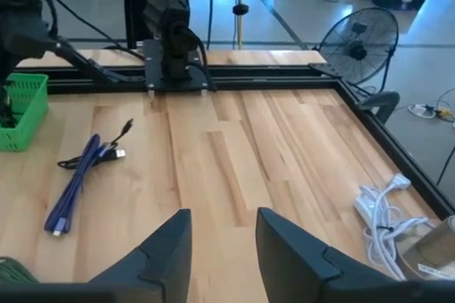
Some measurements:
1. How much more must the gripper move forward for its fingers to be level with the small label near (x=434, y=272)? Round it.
About 21 cm.
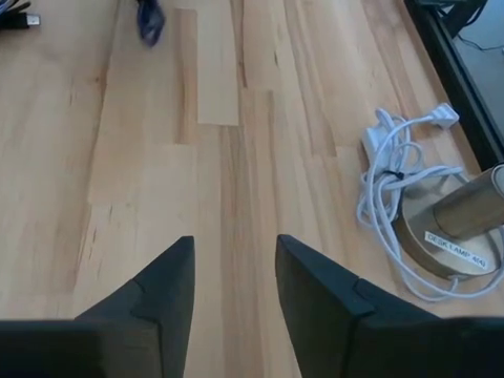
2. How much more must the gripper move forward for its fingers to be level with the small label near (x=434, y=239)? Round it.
About 16 cm.
